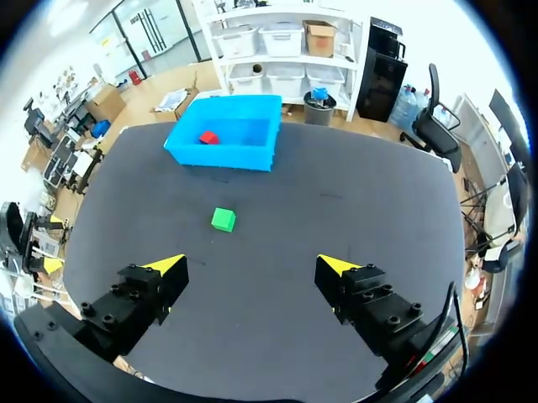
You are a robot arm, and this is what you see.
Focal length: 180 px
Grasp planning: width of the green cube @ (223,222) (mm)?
36 millimetres

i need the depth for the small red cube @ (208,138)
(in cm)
36.3 centimetres

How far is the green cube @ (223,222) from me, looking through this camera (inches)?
10.9 inches

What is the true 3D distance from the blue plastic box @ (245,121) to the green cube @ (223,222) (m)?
0.266 metres

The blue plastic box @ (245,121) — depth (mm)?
413 millimetres

